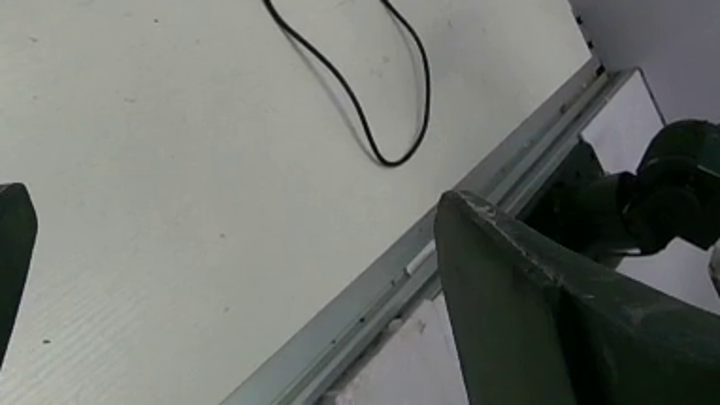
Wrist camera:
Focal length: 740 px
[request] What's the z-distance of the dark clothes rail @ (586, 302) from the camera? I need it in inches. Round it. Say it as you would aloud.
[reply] Can't see any dark clothes rail.
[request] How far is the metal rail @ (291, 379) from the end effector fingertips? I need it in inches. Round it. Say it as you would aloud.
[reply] Eleven inches.
